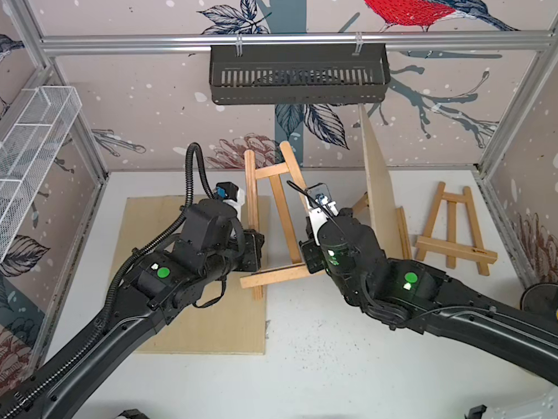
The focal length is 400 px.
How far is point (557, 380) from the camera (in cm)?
43.4
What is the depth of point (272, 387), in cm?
83.2
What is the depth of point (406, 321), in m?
0.492
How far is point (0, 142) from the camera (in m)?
0.782
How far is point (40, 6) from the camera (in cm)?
89.9
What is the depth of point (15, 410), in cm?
40.0
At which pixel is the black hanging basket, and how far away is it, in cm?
(246, 74), 107.8 cm
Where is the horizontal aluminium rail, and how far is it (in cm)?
(358, 45), 91.7 cm
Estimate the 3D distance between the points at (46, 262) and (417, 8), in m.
1.068
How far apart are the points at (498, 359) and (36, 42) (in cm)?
107.7
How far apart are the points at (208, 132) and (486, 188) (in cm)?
85.6
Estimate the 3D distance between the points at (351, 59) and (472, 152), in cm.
53.5
